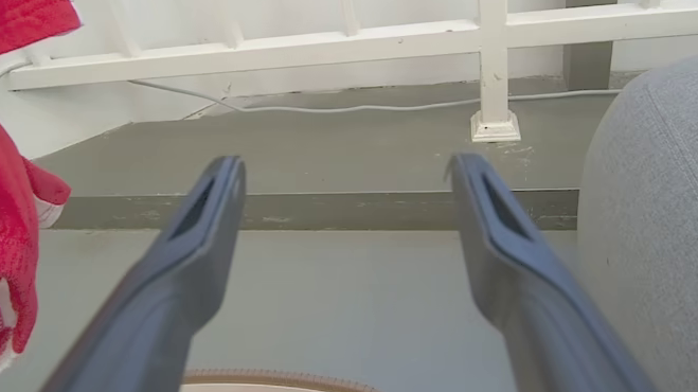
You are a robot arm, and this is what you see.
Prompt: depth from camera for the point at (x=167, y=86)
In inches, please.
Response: Approx. 39.6 inches.

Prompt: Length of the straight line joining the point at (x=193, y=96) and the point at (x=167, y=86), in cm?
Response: Approx. 5.8 centimeters.

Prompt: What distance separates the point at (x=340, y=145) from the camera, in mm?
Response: Approx. 868 millimeters.

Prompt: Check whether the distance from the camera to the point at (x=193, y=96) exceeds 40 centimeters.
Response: Yes.

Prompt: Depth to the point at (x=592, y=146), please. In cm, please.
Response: Approx. 48.9 centimeters.

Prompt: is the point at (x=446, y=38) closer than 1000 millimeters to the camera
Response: Yes.

